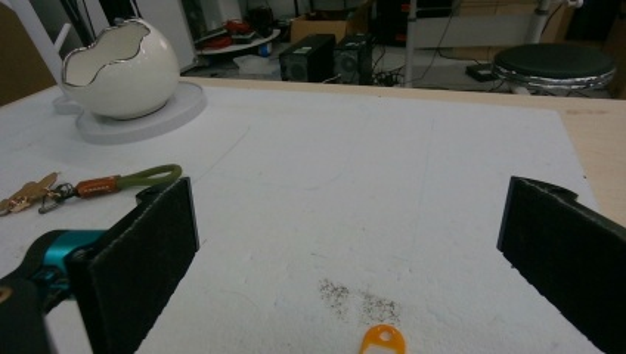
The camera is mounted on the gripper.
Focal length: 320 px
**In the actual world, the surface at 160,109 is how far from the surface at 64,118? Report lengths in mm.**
170 millimetres

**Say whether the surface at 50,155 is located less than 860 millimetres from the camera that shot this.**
yep

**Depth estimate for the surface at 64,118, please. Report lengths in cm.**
46.3 centimetres

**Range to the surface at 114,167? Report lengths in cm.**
33.9 centimetres

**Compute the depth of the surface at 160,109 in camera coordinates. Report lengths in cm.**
41.6 centimetres

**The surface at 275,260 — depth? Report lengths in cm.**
22.2 centimetres

